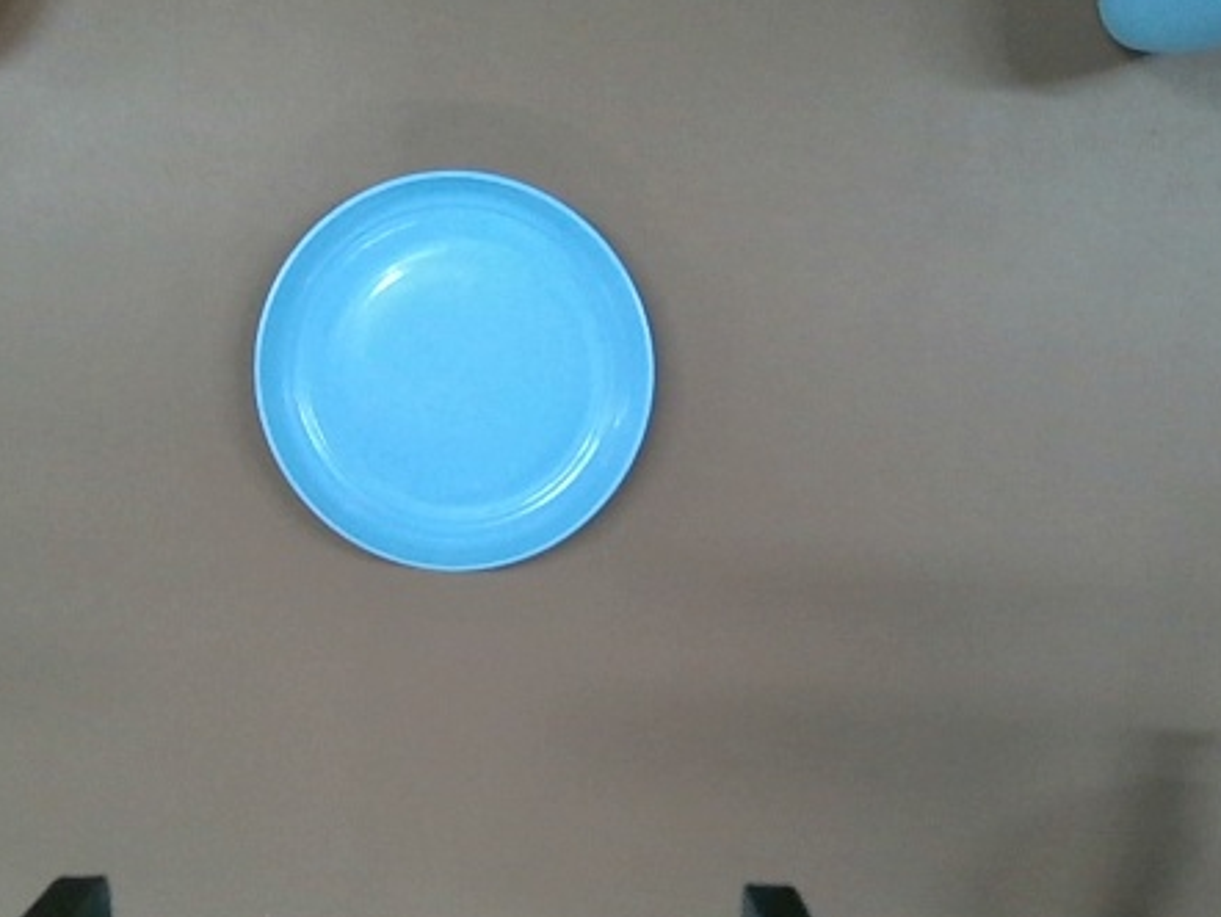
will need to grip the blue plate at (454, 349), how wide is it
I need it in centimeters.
19.9 centimeters
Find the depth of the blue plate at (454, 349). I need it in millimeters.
547 millimeters
